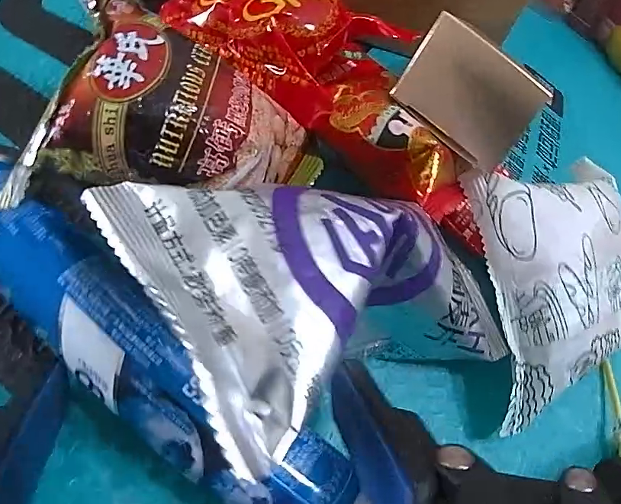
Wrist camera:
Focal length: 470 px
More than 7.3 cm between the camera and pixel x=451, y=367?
Yes
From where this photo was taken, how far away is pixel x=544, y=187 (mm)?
It's about 149 mm away.
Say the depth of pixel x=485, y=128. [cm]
It's 14.5 cm away.
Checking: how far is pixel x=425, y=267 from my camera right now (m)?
0.118 m from the camera.
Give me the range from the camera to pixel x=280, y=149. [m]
Somewhere near 0.125 m.
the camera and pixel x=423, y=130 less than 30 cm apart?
Yes
